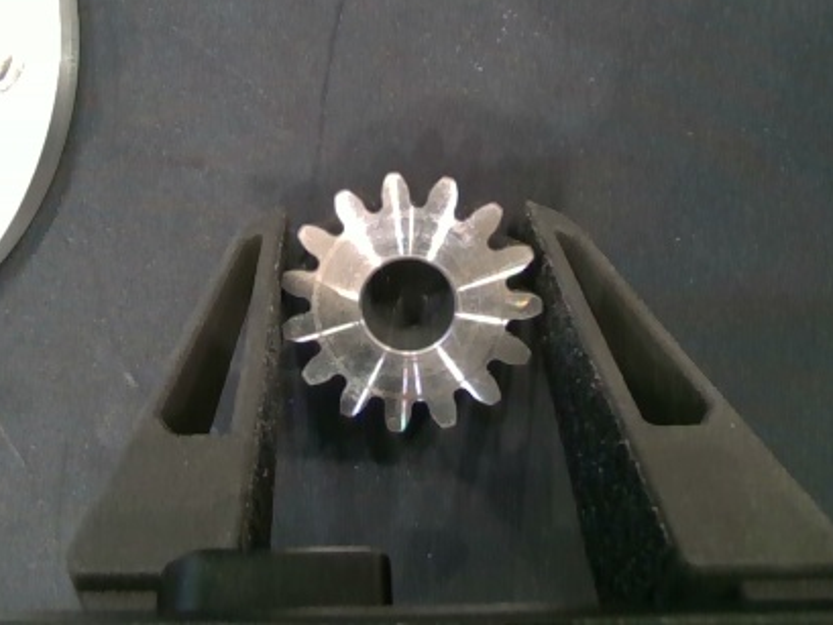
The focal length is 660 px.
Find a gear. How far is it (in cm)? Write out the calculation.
Position in the image: (412, 300)
Edge pixels: (412, 204), (412, 408)
Size in the image = 408 - 204 = 204 px
True size: about 3.4 cm
Depth = focal length * true size / size in the image = 660 * 3.4 / 204 = 11.0 cm
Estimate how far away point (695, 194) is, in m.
0.122
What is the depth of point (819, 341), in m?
0.122
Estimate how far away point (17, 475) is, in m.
0.145
